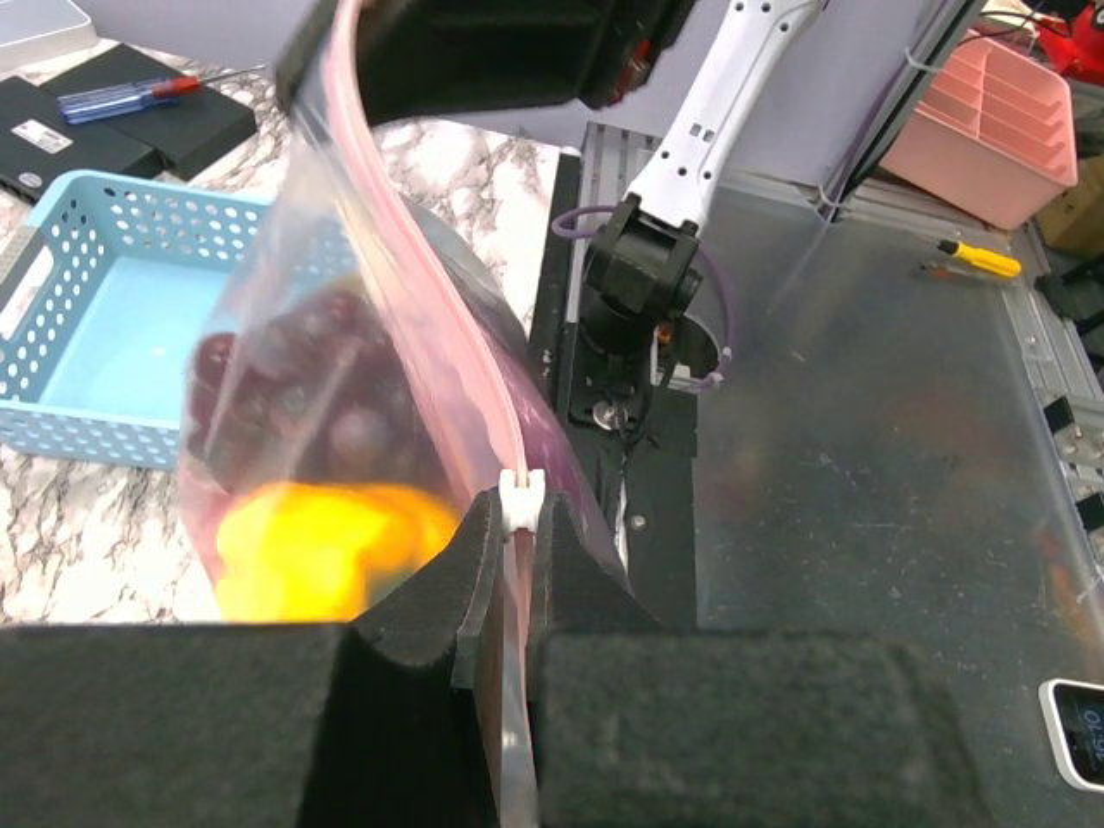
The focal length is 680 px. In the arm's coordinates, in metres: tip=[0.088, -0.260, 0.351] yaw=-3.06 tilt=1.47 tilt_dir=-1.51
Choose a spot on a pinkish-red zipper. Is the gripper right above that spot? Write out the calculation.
Pinkish-red zipper: at (421, 294)
Going straight down, the gripper lands at: (527, 508)
Error right in the image: about -0.027 m
Error up in the image: about 0.032 m
Image right, in the arm's axes = (cos(yaw), sin(yaw)) = (cos(-3.06), sin(-3.06)) = (-0.997, -0.082)
Image up, in the arm's axes = (-sin(yaw), cos(yaw)) = (0.082, -0.997)
Move = error right * image right + error up * image up = -0.027 * (-0.997, -0.082) + 0.032 * (0.082, -0.997) = (0.030, -0.030) m
Goal = tip + move = (0.088, -0.260) + (0.030, -0.030) = (0.118, -0.290) m
Length of the move = sqrt(0.030^2 + (-0.030)^2) = 0.042 m
Lined up (within 0.02 m)? 0.042 >= 0.02, so no
